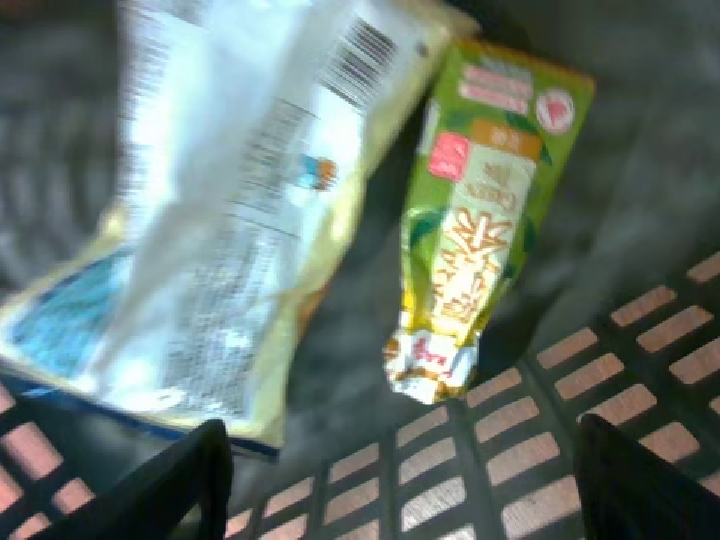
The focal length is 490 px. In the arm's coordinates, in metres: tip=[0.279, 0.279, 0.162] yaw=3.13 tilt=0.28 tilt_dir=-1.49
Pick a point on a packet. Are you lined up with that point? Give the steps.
Packet: at (510, 104)
Going straight down, the gripper lands at: (412, 313)
Gap right in the picture ≈ 0.034 m
Gap up in the picture ≈ 0.079 m
Picture right, in the arm's axes = (cos(yaw), sin(yaw)) = (cos(3.13), sin(3.13)) = (-1.000, 0.012)
Picture up, in the arm's axes = (-sin(yaw), cos(yaw)) = (-0.012, -1.000)
Move = gap right × picture right + gap up × picture up = 0.034 × (-1.000, 0.012) + 0.079 × (-0.012, -1.000) = (-0.035, -0.079) m
New position = tip + move = (0.279, 0.279) + (-0.035, -0.079) = (0.244, 0.200) m
Length of the move = √((-0.035)² + (-0.079)²) = 0.086 m
Lined up (within 0.02 m)? 0.086 ≥ 0.02, so no
